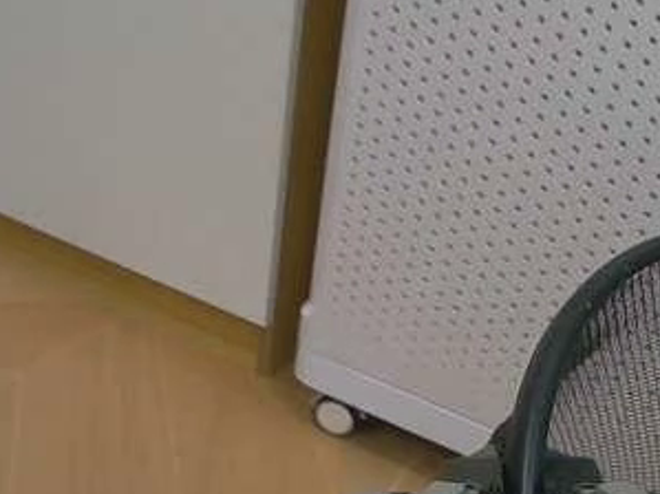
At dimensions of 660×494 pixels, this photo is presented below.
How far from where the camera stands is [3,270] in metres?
1.153

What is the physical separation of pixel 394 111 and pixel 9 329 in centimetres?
55.0

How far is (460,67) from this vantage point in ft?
2.281

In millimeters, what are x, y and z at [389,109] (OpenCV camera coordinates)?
(52, -117, 744)

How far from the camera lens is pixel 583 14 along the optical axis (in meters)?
0.627

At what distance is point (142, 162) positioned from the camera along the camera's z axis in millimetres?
957

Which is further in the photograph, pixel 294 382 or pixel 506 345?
pixel 294 382

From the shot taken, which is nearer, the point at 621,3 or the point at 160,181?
the point at 621,3

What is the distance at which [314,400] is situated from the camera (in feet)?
3.041

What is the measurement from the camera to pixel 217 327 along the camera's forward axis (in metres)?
1.068

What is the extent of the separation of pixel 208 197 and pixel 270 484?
0.297 meters

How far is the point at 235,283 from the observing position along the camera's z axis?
95.3 cm

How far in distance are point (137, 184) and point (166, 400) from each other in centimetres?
23.2

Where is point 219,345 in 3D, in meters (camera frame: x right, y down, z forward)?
(-0.126, 0.117, 1.055)

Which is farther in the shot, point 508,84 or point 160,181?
point 160,181

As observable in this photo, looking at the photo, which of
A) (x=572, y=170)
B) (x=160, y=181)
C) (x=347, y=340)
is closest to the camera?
(x=572, y=170)

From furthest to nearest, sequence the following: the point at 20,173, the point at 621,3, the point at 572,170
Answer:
the point at 20,173 > the point at 572,170 > the point at 621,3

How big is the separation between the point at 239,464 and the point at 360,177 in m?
0.318

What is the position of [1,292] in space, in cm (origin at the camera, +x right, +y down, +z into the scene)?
(-38.6, 5.6, 111.0)

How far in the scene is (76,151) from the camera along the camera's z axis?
39.39 inches

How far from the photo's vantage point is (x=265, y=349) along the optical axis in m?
0.980

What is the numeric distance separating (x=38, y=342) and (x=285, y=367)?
273 mm

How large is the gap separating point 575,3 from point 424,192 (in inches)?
8.22
